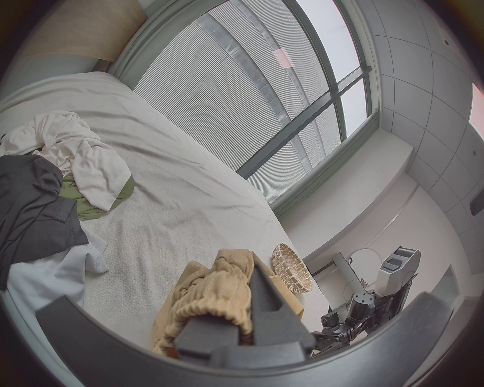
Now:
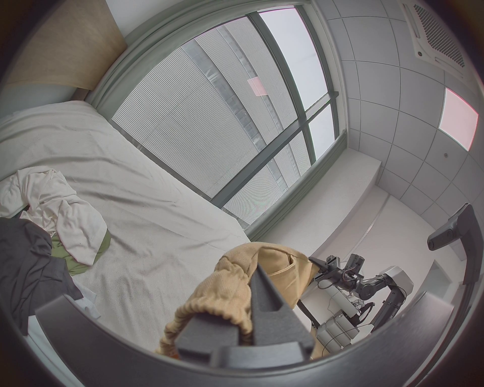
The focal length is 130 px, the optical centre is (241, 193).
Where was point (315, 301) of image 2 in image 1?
[331, 285]
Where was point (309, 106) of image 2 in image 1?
[341, 79]
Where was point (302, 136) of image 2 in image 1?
[333, 110]
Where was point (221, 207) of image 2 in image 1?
[246, 179]
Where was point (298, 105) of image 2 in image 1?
[330, 76]
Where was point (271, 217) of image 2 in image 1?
[297, 192]
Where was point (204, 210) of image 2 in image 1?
[231, 177]
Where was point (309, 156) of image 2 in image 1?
[339, 131]
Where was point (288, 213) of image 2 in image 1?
[314, 190]
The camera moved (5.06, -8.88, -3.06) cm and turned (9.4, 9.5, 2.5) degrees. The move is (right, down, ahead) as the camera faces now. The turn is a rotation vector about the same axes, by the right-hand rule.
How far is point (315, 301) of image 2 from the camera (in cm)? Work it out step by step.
In image 1: (331, 285)
Lens distortion: too large to triangulate
Estimated depth ≈ 172.7 cm
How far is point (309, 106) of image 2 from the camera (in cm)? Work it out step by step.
In image 1: (341, 79)
Lens distortion: too large to triangulate
Estimated depth ≈ 152.7 cm
